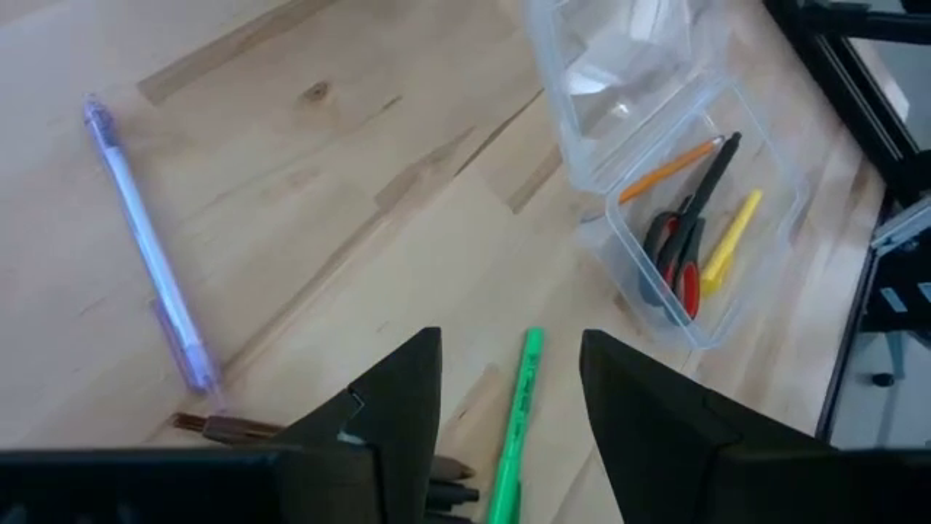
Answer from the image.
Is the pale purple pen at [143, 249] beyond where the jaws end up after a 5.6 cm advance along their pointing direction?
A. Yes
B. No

A.

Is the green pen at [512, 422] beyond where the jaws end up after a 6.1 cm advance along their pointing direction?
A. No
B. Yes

B.

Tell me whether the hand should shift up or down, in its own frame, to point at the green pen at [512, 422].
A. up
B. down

B.

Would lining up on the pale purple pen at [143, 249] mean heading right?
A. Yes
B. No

B.

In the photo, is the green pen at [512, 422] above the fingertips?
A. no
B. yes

A.

